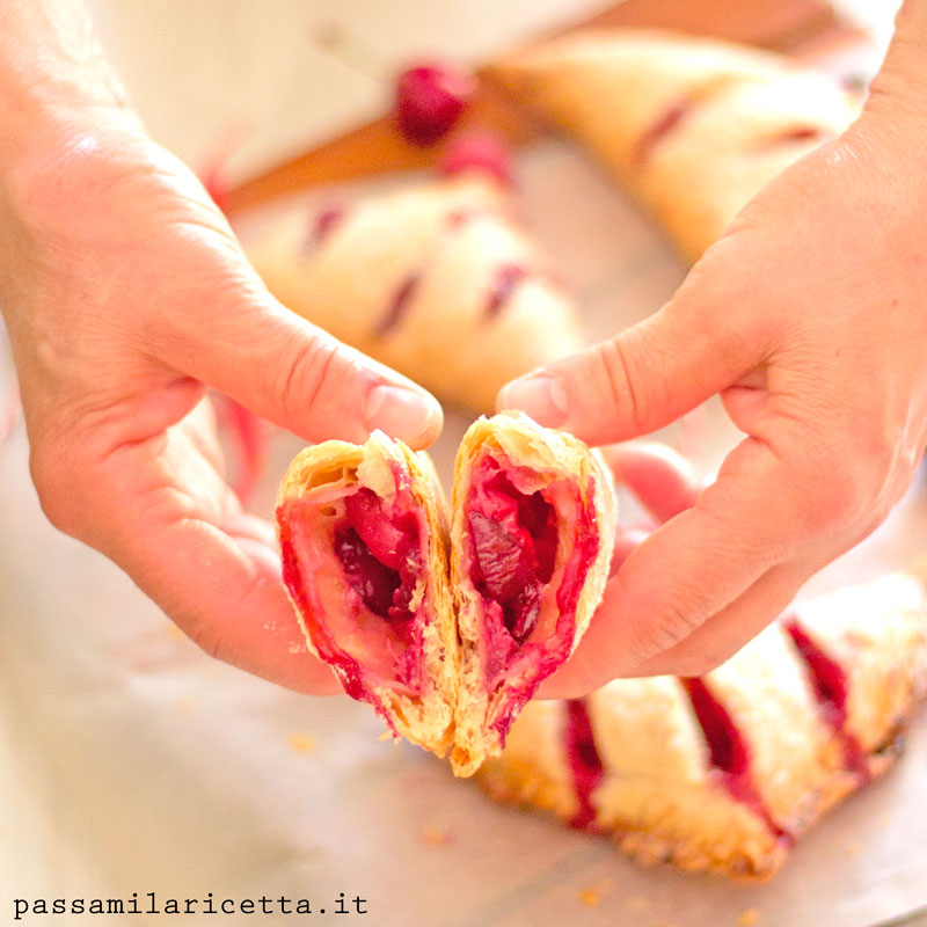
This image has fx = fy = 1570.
What distance separates the baked pastry at pixel 680,116 from the spot at pixel 422,630? Answer in a sentence.

The distance is about 0.324 metres.

In this picture, how far from the camera is the halved cherry turnover at pixel 409,585? Answer in a sentence.

It's roughly 0.329 metres from the lens.

I want to know how far the spot at pixel 484,480 is from the camera. Tell me briefly.

Roughly 0.321 metres from the viewpoint.

Is the gap between the camera and the baked pastry at pixel 680,116 smaller than 1 metre?

Yes

What is the depth value of the spot at pixel 422,630? Answer in a sentence.

The camera is 0.324 metres from the spot at pixel 422,630.

How far from the camera would you say the spot at pixel 72,771 is? Answer in a sentence.

It's 0.447 metres away.

What is the distance between the camera and the spot at pixel 19,657? Answer in a sentence.

It's about 0.466 metres away.

For the log: distance between the spot at pixel 72,771 and the halved cherry turnover at pixel 409,585? Answer in a sentence.

They're about 0.166 metres apart.

